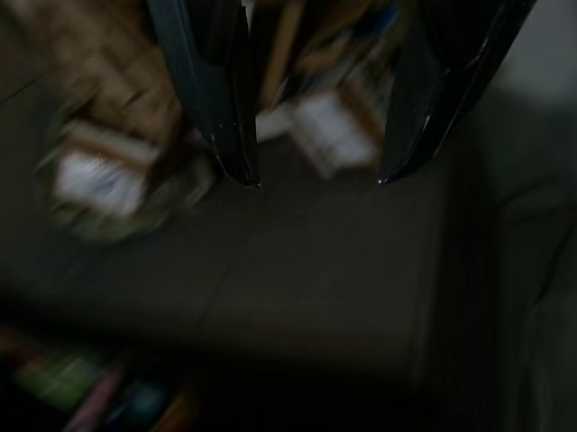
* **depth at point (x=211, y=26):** 6.5 cm
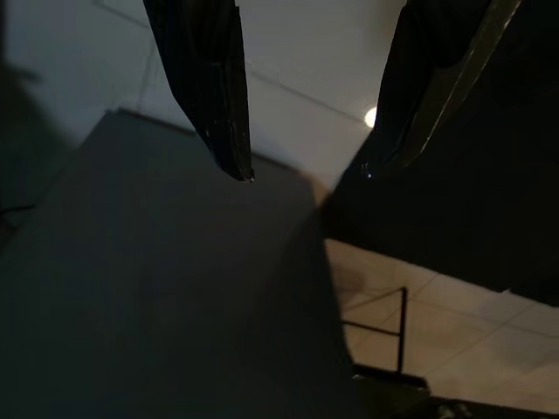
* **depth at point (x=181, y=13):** 6.3 cm
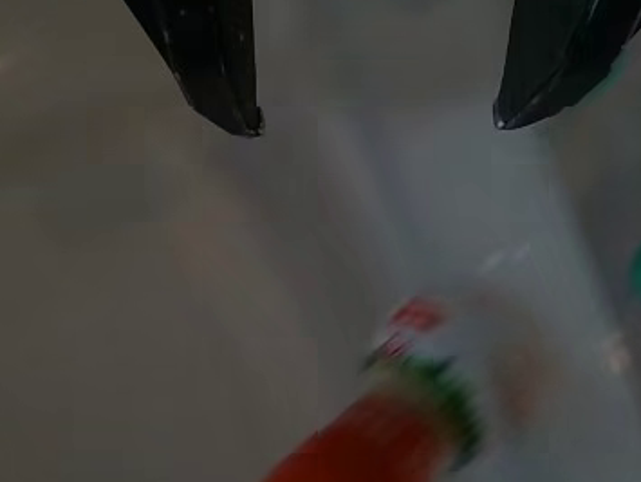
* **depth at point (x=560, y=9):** 8.2 cm
